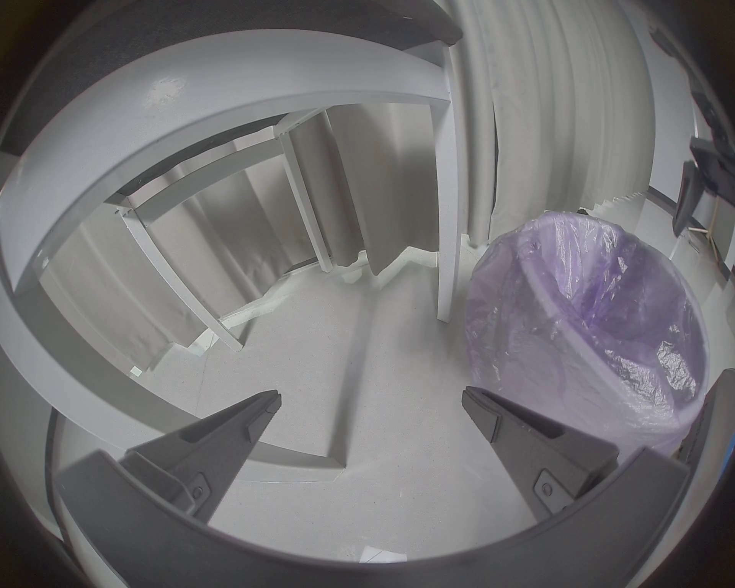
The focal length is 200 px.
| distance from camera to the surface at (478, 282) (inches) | 6.5 |
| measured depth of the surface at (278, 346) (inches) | 16.7 |
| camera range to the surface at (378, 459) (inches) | 9.1 |
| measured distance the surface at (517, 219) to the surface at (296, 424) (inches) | 27.3 |
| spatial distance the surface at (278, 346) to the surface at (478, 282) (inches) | 16.5 |
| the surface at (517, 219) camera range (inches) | 17.2 |
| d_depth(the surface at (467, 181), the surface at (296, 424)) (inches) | 5.2 |
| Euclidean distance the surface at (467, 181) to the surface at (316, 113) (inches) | 14.8 |
